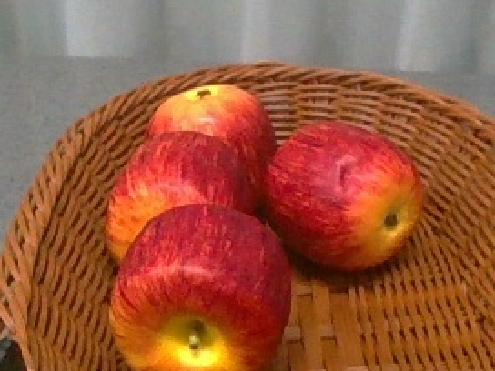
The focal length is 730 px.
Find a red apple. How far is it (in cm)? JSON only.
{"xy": [177, 168], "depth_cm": 30.9}
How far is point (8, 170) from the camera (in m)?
0.462
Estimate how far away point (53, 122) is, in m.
0.527
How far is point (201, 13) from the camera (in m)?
0.675
